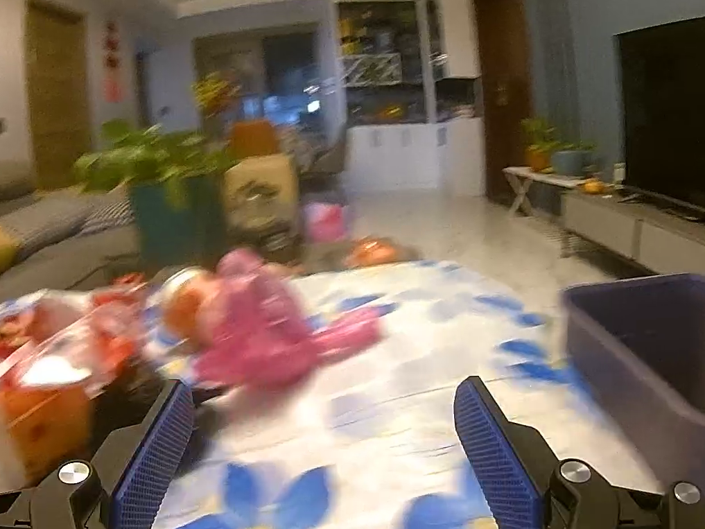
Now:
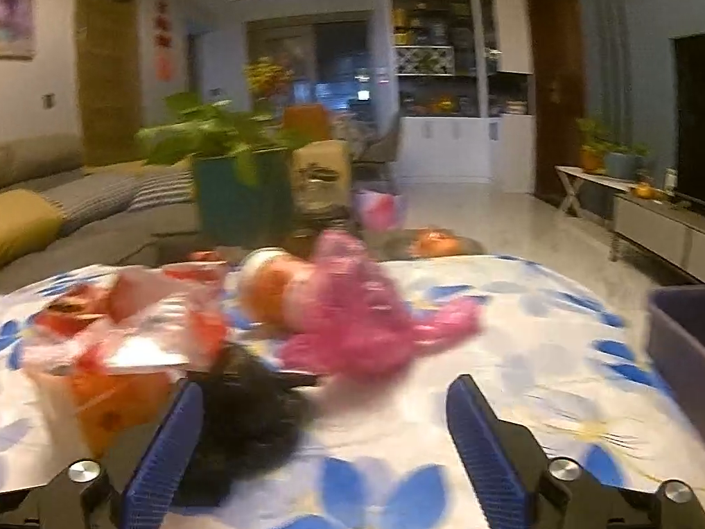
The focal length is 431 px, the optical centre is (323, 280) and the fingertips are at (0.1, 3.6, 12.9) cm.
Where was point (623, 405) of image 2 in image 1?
[525, 403]
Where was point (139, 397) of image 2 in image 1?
[61, 411]
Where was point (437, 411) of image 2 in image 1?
[333, 416]
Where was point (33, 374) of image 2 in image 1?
out of view
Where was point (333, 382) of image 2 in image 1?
[240, 392]
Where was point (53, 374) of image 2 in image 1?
out of view
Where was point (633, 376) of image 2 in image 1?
[541, 374]
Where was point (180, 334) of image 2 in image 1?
[87, 354]
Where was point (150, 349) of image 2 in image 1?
[63, 367]
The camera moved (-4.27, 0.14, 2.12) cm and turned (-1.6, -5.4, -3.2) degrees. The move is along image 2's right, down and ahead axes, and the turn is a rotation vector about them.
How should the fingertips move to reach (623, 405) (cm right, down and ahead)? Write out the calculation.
In image 1: (525, 403)
Lens distortion: too large to triangulate
Depth ~ 21.0 cm
Right of the camera ~ 18.6 cm
Down from the camera ~ 7.7 cm
From the fingertips = (right, down, depth) - fingertips = (18.6, 7.7, 21.0) - (0.1, 3.6, 12.9) = (18.5, 4.1, 8.1) cm
If I closed now, would that point be between the fingertips? no
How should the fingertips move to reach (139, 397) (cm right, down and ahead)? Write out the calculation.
In image 1: (61, 411)
Lens distortion: too large to triangulate
Depth ~ 22.0 cm
Right of the camera ~ -10.3 cm
Down from the camera ~ 6.6 cm
From the fingertips = (right, down, depth) - fingertips = (-10.3, 6.6, 22.0) - (0.1, 3.6, 12.9) = (-10.4, 3.0, 9.1) cm
If I closed now, would that point be between the fingertips? no
